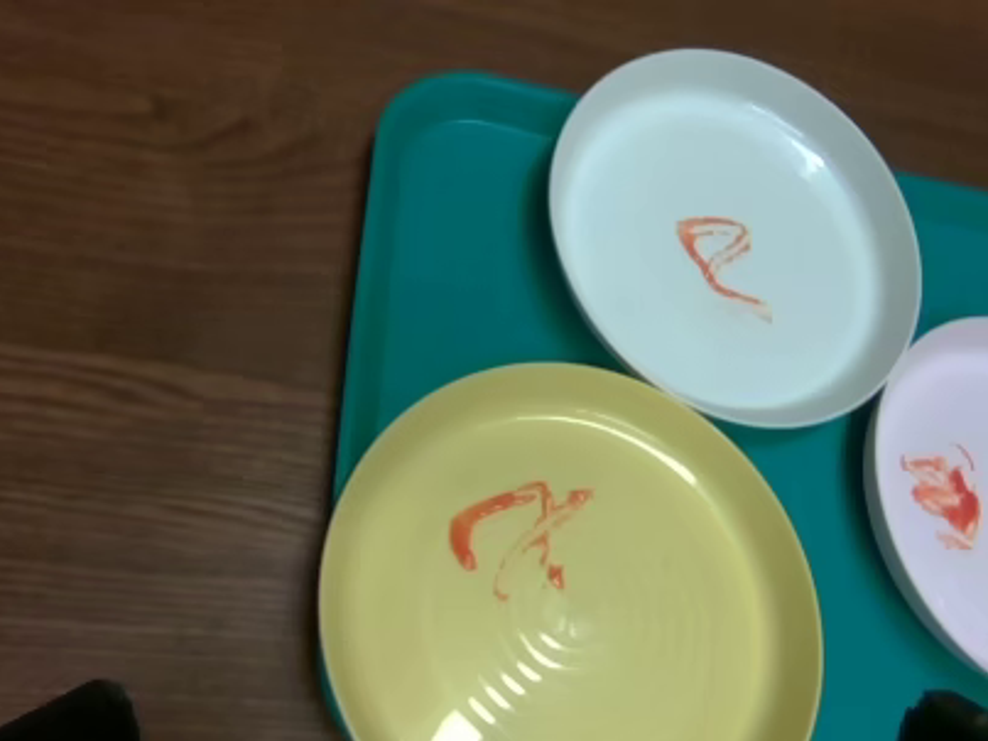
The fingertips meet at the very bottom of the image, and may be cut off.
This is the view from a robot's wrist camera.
The gap from the gripper tips to the turquoise tray at (464, 307) is around 0.259 m.
The straight-line distance between the gripper tips and the yellow-green plate at (574, 629) is 0.200 m.
